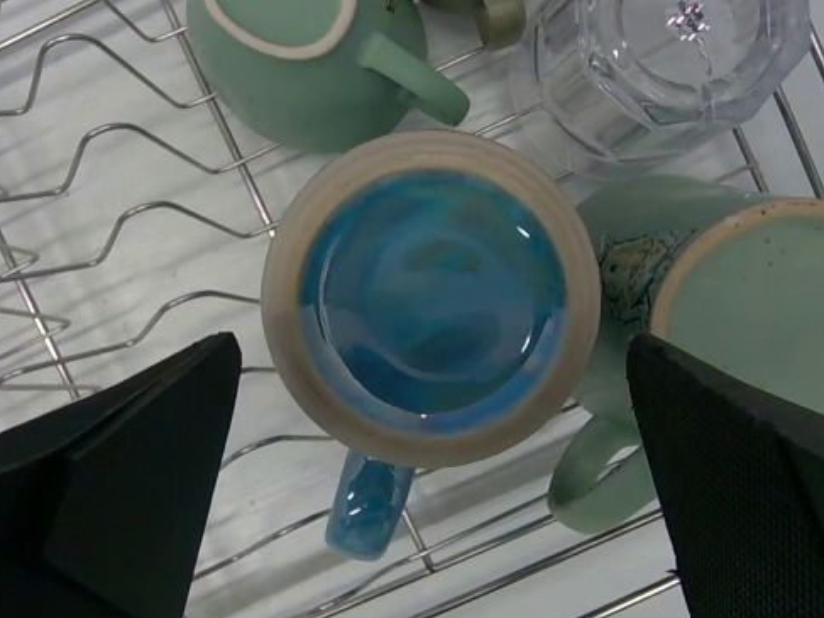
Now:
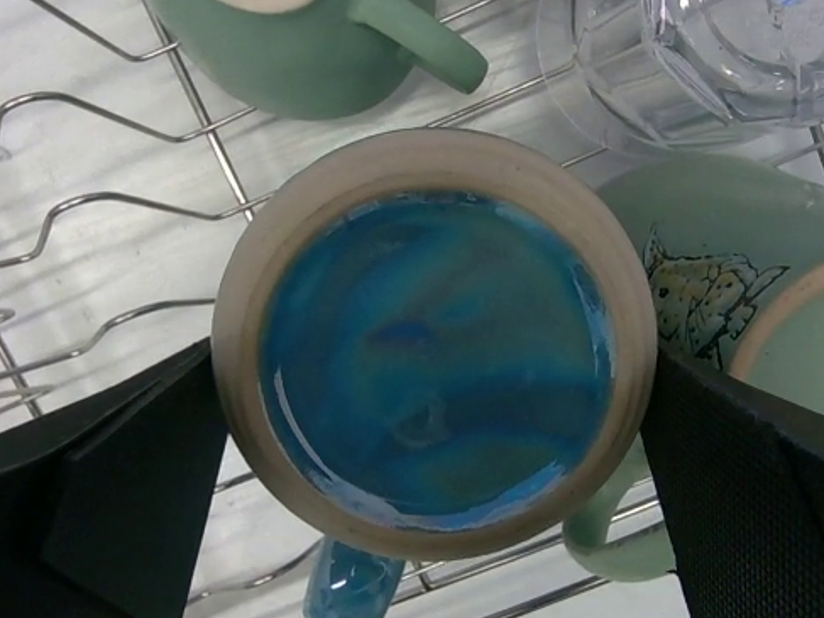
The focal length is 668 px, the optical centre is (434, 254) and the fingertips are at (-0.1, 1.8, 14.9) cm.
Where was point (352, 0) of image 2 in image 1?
[361, 50]
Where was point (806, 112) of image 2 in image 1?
[708, 118]
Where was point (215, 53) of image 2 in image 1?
[251, 94]
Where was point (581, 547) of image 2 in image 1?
[562, 505]
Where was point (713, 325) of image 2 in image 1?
[645, 280]
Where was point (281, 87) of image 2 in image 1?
[302, 123]
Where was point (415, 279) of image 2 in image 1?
[414, 235]
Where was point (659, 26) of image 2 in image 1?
[591, 58]
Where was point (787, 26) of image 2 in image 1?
[688, 55]
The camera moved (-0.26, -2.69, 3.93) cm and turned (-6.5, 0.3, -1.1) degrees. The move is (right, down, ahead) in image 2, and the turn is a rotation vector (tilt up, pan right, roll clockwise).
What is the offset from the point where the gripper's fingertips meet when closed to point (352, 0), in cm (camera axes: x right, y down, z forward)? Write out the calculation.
Same point in image 1: (361, 50)
Lens distortion: small
With the camera's turn undone = (361, 50) rotated by (6.5, -0.3, 1.1) degrees = (359, -38)
Parallax in y = -38 − 0 = -38 px
Pixels from centre = -38 − 254 = -292 px
Depth = (focal length × move down − pixels from centre × move ahead) / parallax = (668 × (-2.69) − (-292) × 3.93) / (-38) = (-1796.92 − (-1147.56)) / (-38) = -649.36 / (-38) = 17.1 cm
Right of the camera = (x − centre x) × depth / focal length = (352 − 434) × 17.1 / 668 = -2.1 cm
Down from the camera = (y − centre y) × depth / focal length = (0 − 254) × 17.1 / 668 = -6.5 cm
Offset = (right, down, depth) − fingertips = (-2.1, -6.5, 17.1) − (-0.1, 1.8, 14.9) = (-2.0, -8.3, 2.2) cm
Between the fingers? no
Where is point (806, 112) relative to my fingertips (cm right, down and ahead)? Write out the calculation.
Same point in image 1: (708, 118)
Lens distortion: small
With the camera's turn undone = (708, 118) rotated by (6.5, -0.3, 1.1) degrees = (715, 43)
Parallax in x = 715 − 806 = -91 px
Pixels from centre = 715 − 434 = 281 px
Depth = (focal length × move right − pixels from centre × move ahead) / parallax = (668 × (-0.26) − 281 × 3.93) / (-91) = (-173.68 − 1104.33) / (-91) = -1278.01 / (-91) = 14.0 cm
Right of the camera = (x − centre x) × depth / focal length = (806 − 434) × 14.0 / 668 = 7.8 cm
Down from the camera = (y − centre y) × depth / focal length = (112 − 254) × 14.0 / 668 = -3.0 cm
Offset = (right, down, depth) − fingertips = (7.8, -3.0, 14.0) − (-0.1, 1.8, 14.9) = (7.9, -4.8, -0.9) cm
Between the fingers? no
